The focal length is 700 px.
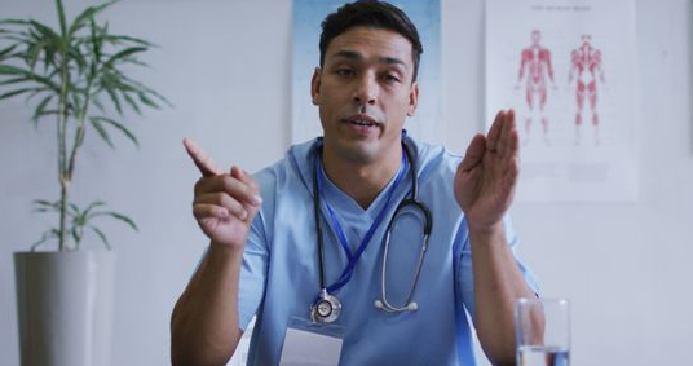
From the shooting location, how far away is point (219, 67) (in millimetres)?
2748

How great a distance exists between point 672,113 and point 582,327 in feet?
2.96

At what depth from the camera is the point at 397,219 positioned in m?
1.39

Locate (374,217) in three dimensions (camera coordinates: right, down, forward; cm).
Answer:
(6, 7, 142)

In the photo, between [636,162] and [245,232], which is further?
[636,162]

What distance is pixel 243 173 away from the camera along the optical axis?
3.42 ft

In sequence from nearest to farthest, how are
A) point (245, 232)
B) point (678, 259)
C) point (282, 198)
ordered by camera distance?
1. point (245, 232)
2. point (282, 198)
3. point (678, 259)

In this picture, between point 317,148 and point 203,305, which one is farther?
point 317,148

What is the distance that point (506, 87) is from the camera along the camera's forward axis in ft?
8.87

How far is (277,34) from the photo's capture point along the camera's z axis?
9.00 ft

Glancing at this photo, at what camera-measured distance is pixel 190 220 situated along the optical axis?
2.71 metres

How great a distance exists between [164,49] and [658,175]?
1975 mm

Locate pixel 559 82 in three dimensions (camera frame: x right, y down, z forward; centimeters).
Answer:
(83, -39, 269)

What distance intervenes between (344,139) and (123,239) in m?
1.59

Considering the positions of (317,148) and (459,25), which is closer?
(317,148)

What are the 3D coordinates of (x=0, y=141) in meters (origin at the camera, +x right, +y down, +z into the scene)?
(-1.34, -0.16, 2.76)

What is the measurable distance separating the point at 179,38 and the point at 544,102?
1447mm

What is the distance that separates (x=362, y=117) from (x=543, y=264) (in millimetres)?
1499

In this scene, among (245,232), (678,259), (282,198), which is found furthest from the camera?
(678,259)

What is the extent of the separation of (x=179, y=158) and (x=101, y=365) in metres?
0.81

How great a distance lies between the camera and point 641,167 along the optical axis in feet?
8.73

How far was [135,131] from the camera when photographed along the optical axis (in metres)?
2.73

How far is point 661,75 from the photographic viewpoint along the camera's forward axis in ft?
8.81
